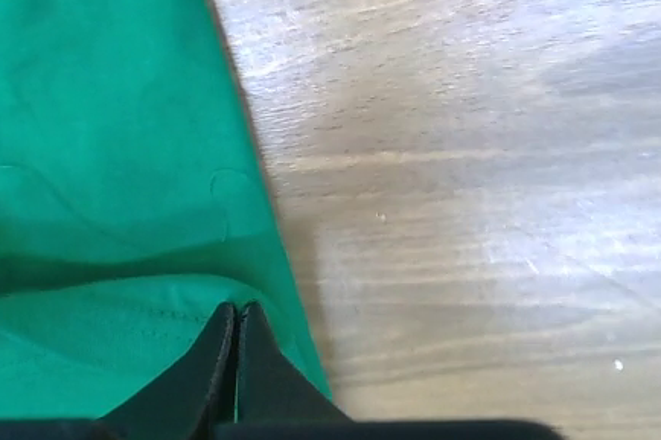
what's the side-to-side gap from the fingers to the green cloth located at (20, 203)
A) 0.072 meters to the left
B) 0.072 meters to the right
A) 0.072 meters to the left
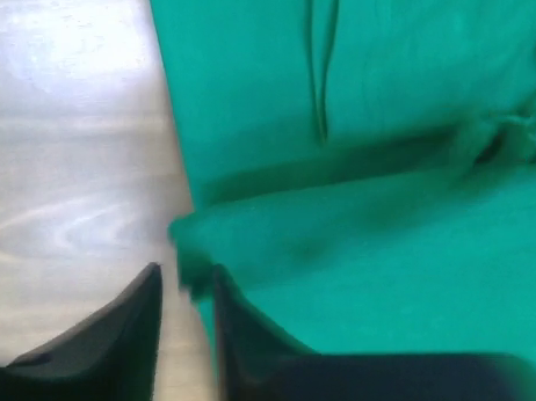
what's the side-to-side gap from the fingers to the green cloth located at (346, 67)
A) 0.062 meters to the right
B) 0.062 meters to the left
A) 0.062 meters to the right
